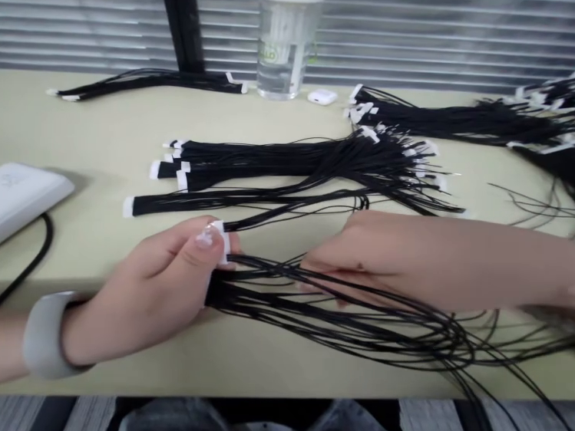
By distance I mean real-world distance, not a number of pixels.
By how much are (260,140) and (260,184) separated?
4.81 inches

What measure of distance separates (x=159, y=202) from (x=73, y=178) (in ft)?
0.368

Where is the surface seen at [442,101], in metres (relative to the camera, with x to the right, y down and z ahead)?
(0.290, -0.290, 0.518)

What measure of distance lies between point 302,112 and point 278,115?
0.043 m

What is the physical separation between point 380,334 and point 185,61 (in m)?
0.598

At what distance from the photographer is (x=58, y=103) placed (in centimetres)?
34.2

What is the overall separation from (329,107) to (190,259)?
17.18 inches

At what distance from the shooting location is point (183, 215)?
9.28 inches

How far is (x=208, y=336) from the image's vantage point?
0.169 metres

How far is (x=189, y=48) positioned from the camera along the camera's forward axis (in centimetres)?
42.4

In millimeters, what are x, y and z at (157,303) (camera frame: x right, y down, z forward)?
(-65, 58, 118)

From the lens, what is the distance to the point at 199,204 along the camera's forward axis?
0.813 feet

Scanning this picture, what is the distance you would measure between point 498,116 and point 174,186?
1.636 ft

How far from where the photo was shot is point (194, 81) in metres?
0.439

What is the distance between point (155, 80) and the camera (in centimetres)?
41.7

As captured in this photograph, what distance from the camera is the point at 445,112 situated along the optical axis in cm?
42.2

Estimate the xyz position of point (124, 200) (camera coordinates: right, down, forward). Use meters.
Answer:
(-0.163, -0.020, 0.234)

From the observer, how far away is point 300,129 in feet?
1.264
